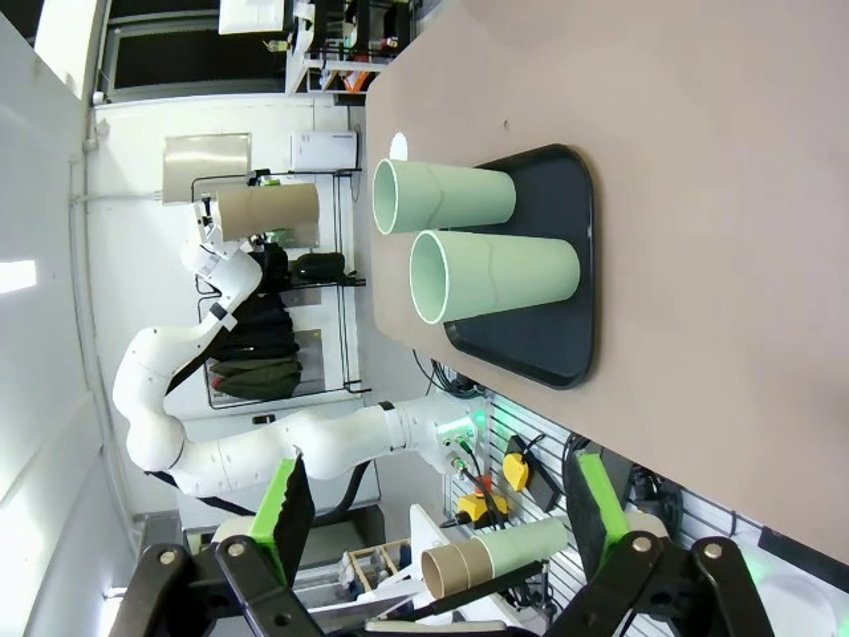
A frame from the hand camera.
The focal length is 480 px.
<question>Does the pale green cup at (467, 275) have a width smaller than 5 inches?
A: Yes
B: No</question>
<answer>A</answer>
<question>So if the tray at (544, 344) were to go to where the pale green cup at (467, 275) is, what's that move in the camera's left/right, up/down and forward/back?
A: 4.0 inches to the left; 2.5 inches down; 5.4 inches back
B: 4.0 inches to the right; 2.5 inches down; 5.4 inches back
C: 4.0 inches to the right; 2.5 inches up; 5.4 inches back
D: 4.0 inches to the left; 2.5 inches up; 5.4 inches back</question>
<answer>D</answer>
